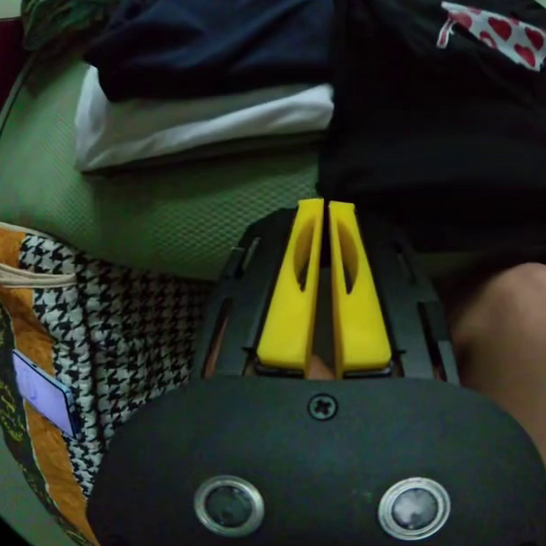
viewer distance to pixel <284, 195>:
27.7 cm
3D dist pixel <284, 195> to pixel <281, 185>:
1.2 cm
depth to pixel <377, 46>:
20.0 cm
